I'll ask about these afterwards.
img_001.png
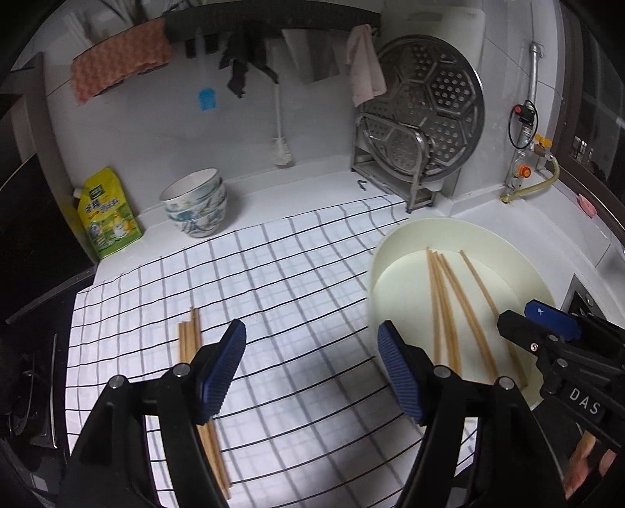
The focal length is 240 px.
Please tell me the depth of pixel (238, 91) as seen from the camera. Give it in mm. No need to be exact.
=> 309 mm
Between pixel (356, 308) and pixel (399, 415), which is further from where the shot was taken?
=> Pixel (356, 308)
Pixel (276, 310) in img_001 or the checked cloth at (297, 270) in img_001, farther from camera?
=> The checked cloth at (297, 270) in img_001
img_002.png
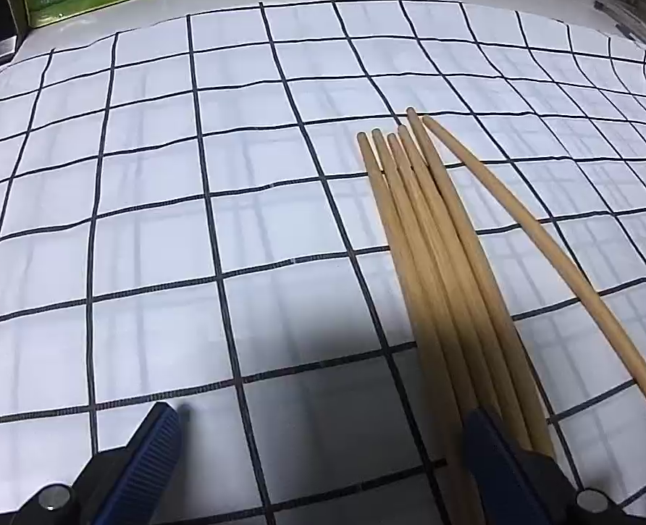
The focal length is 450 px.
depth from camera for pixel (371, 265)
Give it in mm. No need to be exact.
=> 157 mm
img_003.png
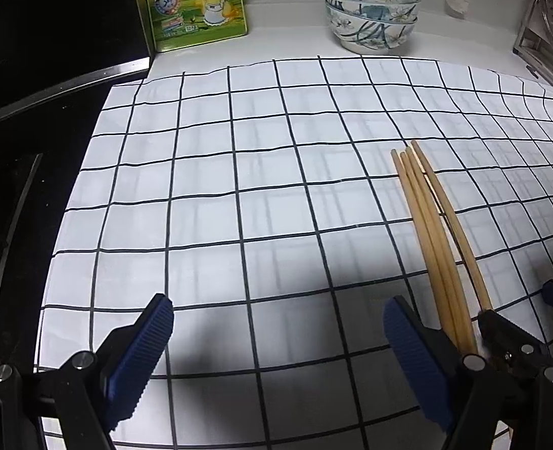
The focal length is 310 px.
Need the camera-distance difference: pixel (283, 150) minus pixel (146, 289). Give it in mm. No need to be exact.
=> 62 mm
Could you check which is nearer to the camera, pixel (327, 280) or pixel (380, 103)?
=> Pixel (327, 280)
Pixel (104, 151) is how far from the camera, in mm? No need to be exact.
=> 228 mm
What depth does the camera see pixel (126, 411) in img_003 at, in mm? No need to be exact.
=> 66 mm
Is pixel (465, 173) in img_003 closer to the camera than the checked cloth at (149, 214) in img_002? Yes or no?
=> No
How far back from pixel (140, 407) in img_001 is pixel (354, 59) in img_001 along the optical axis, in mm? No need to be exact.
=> 278 mm
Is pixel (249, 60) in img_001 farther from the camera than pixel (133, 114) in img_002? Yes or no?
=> Yes
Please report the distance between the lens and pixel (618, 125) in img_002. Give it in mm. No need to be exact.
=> 245 mm
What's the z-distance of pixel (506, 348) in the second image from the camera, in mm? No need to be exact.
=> 138 mm
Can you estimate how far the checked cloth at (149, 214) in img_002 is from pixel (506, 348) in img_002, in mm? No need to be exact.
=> 140 mm
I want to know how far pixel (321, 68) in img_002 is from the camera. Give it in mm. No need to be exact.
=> 232 mm
